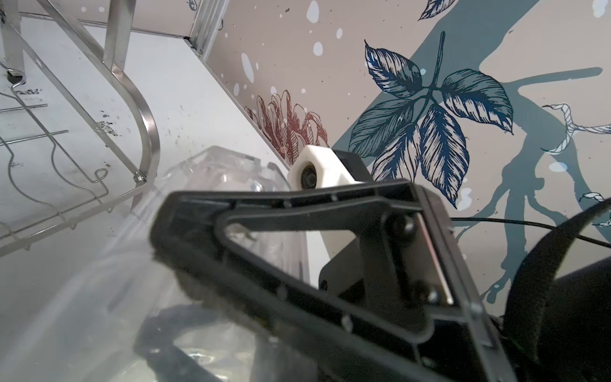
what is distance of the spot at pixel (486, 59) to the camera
The spot at pixel (486, 59) sits about 0.418 m away.
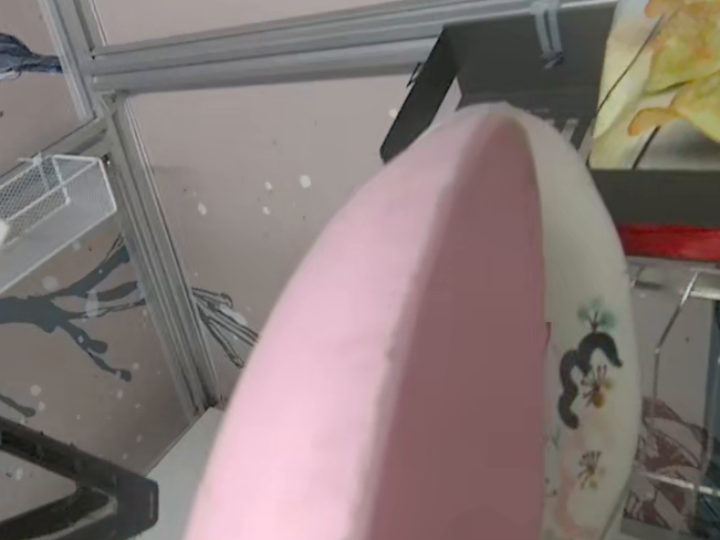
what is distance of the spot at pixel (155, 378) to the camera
The spot at pixel (155, 378) sits about 0.918 m away.
